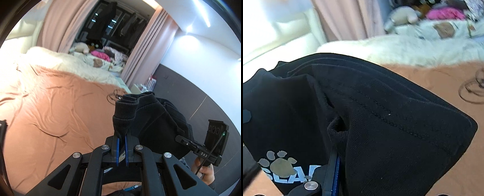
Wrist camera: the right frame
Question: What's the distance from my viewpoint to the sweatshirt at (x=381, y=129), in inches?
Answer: 3.5 inches

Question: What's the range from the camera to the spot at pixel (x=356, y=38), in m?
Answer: 1.705 meters

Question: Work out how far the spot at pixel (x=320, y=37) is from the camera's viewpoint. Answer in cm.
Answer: 181.9 centimeters

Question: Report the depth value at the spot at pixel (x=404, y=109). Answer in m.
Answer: 0.088 meters

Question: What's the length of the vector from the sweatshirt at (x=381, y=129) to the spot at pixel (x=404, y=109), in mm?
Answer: 15 millimeters

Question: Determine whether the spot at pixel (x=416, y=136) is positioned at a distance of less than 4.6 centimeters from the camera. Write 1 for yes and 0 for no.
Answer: 0

